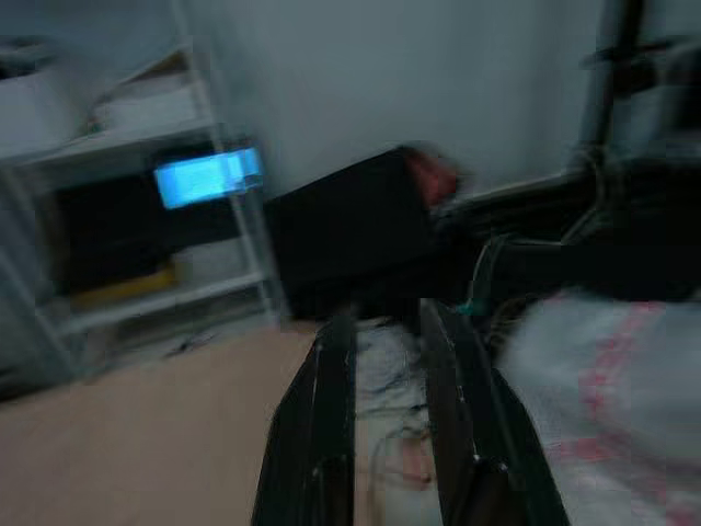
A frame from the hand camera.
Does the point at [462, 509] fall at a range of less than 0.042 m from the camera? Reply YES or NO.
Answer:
NO
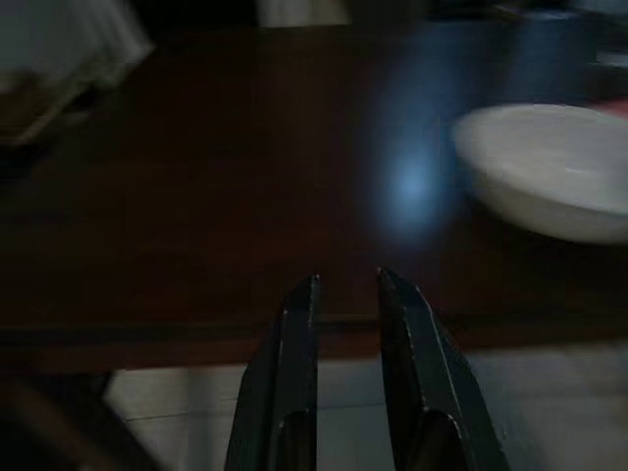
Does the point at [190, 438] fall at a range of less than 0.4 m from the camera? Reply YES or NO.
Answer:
NO
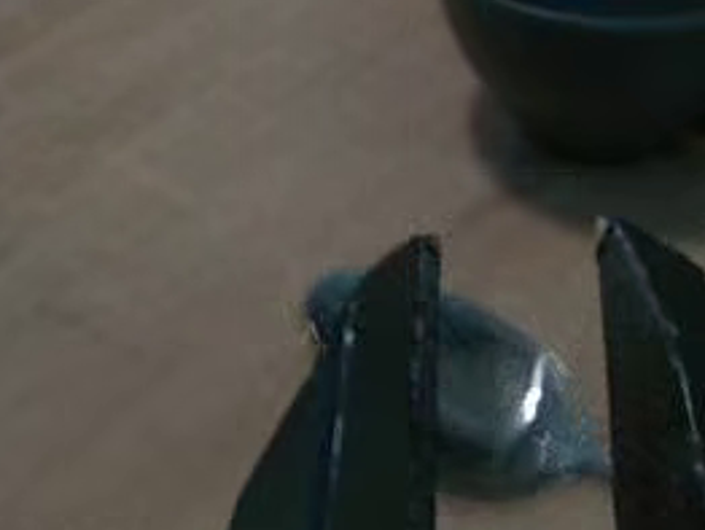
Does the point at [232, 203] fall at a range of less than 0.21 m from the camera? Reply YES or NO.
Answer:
NO
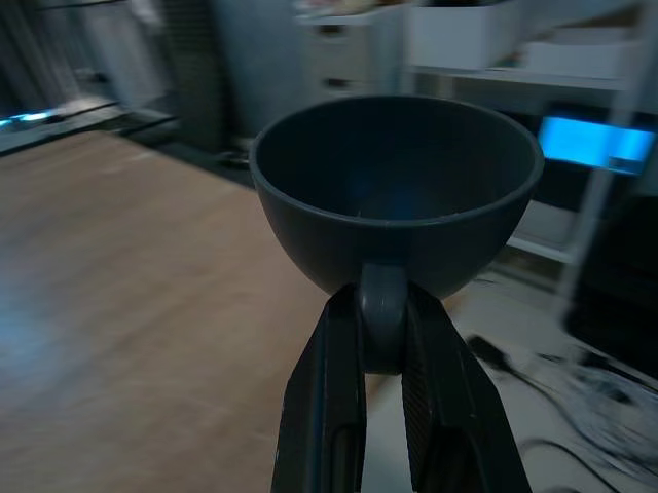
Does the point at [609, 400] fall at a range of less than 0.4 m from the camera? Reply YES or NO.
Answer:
NO
